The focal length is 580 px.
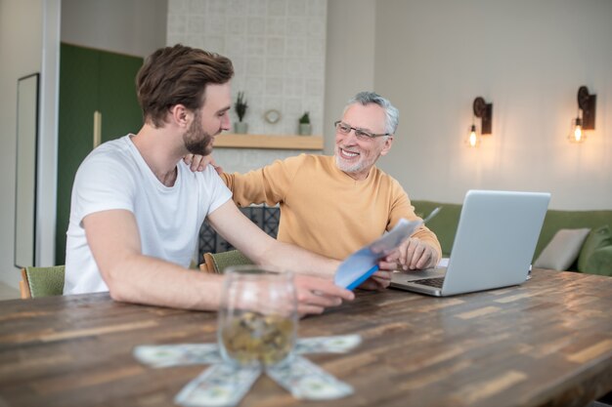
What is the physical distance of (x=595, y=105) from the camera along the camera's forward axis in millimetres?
4539

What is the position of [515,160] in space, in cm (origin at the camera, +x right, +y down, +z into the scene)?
(185, -38, 512)

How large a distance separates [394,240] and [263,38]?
513cm

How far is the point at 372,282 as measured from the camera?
4.94 ft

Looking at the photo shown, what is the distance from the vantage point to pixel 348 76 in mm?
6422

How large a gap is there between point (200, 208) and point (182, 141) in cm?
22

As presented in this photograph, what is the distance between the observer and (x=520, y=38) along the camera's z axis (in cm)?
511

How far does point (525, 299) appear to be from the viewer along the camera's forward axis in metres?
1.48

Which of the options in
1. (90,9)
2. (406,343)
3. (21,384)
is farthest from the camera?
(90,9)

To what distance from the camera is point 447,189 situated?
5711 millimetres

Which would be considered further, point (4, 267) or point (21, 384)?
point (4, 267)

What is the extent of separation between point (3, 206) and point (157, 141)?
4674mm

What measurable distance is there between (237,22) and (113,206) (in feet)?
16.4

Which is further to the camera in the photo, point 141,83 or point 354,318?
point 141,83

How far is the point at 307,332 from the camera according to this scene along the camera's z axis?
3.34ft

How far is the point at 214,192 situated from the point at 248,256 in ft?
0.74

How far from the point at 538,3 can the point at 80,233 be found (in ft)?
15.4

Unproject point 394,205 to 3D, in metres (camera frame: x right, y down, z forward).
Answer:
(0.35, 0.01, 2.33)

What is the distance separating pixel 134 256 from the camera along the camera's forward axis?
1.21 m

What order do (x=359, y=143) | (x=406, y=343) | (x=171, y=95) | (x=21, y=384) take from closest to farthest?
(x=21, y=384)
(x=406, y=343)
(x=171, y=95)
(x=359, y=143)

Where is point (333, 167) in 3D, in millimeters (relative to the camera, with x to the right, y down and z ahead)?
(112, -146, 2338)

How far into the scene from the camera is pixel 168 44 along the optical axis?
6016mm

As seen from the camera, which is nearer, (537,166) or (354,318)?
(354,318)
